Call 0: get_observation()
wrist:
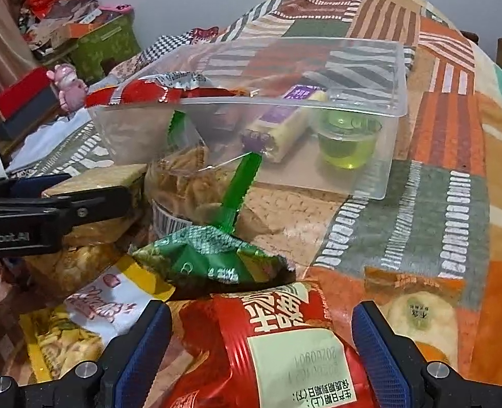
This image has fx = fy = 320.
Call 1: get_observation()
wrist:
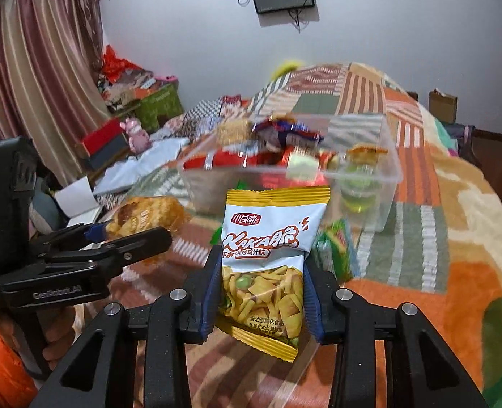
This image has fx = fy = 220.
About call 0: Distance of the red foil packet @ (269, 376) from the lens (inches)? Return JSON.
{"result_in": 3.6}
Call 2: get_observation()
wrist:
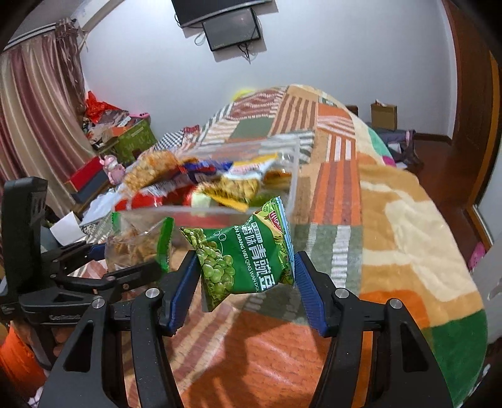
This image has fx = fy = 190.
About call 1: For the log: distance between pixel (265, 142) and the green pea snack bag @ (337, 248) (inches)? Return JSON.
{"result_in": 6.8}
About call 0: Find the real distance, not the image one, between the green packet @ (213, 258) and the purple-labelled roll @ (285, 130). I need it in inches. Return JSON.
{"result_in": 4.0}
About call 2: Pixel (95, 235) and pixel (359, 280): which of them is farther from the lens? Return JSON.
{"result": "pixel (95, 235)"}
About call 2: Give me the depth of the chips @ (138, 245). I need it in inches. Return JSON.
{"result_in": 6.0}
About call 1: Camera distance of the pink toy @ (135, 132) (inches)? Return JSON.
{"result_in": 40.1}
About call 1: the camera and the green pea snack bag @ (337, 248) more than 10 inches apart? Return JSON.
{"result": false}
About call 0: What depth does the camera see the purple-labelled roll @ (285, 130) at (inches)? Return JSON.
{"result_in": 7.9}
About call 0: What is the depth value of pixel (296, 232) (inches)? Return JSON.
{"result_in": 7.6}
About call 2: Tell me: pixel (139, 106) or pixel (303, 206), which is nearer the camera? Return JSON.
{"result": "pixel (303, 206)"}
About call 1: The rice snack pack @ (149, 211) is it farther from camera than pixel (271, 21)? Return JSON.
{"result": false}
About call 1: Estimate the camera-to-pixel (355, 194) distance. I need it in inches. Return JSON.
{"result_in": 7.8}
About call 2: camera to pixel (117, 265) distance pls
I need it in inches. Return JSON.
{"result_in": 5.8}
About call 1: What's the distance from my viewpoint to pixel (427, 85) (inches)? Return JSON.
{"result_in": 42.5}
